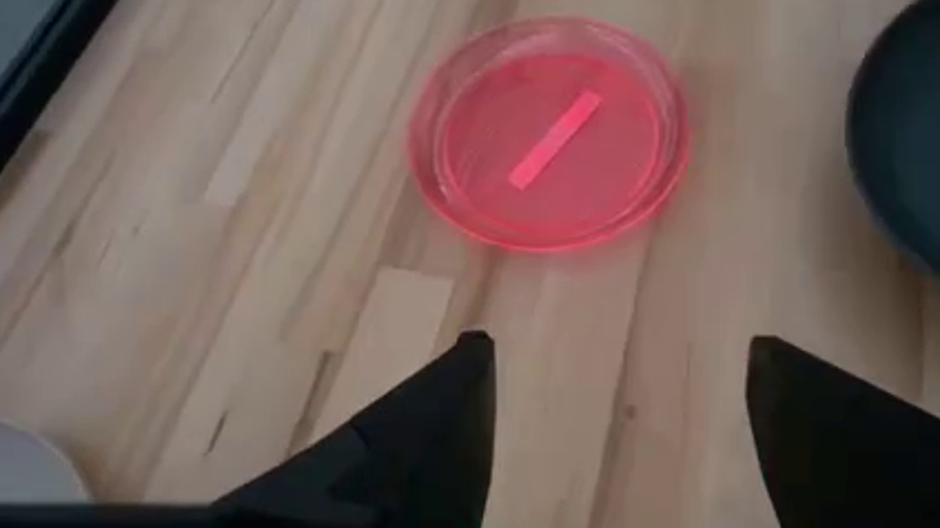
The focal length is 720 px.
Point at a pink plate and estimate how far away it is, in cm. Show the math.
Pixel: (546, 136)
Endpoints: (411, 134), (688, 134)
Size in the image = 688 - 411 = 277 px
True size ≈ 15.7 cm
Distance = focal length · true size / size in the image = 720 · 15.7 / 277 = 40.8 cm
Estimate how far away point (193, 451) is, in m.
0.335
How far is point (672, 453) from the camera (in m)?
0.327
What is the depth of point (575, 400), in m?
0.340
